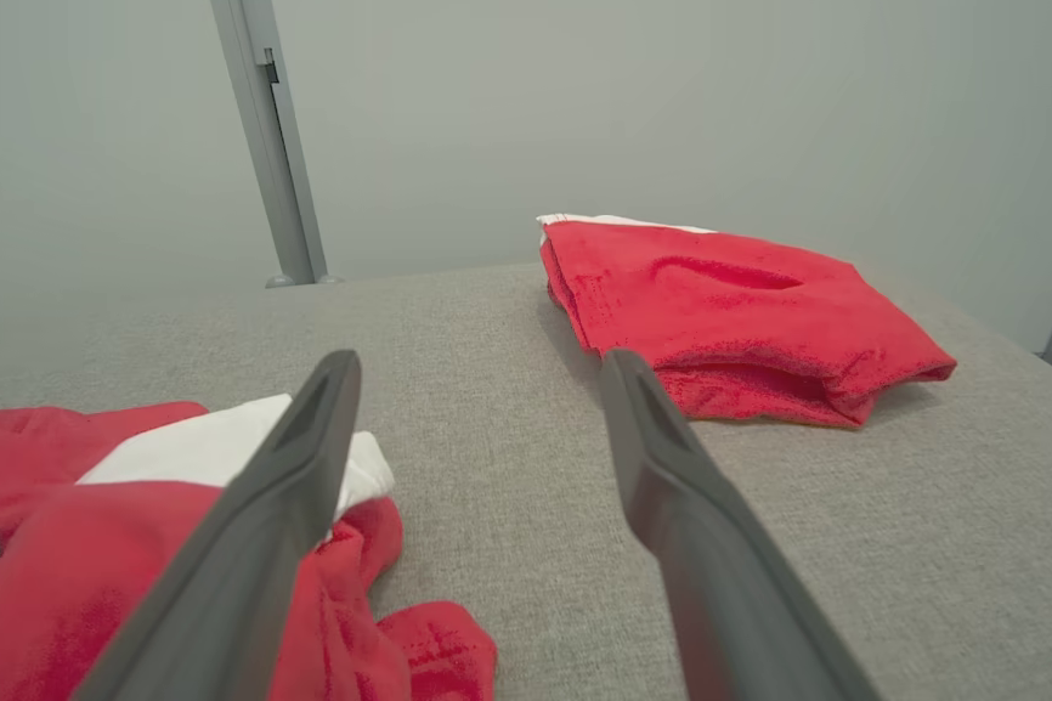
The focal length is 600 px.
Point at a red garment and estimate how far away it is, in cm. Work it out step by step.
Position in the image: (758, 326)
Opposite edges: (563, 307), (949, 356)
Size in the image = sqrt((949 - 563)**2 + (356 - 307)**2) = 389 px
Physical size ~ 17.0 cm
Depth = focal length * physical size / size in the image = 600 * 17.0 / 389 = 26.2 cm
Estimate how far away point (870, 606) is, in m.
0.19
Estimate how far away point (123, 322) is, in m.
0.40
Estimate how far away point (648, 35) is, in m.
0.63
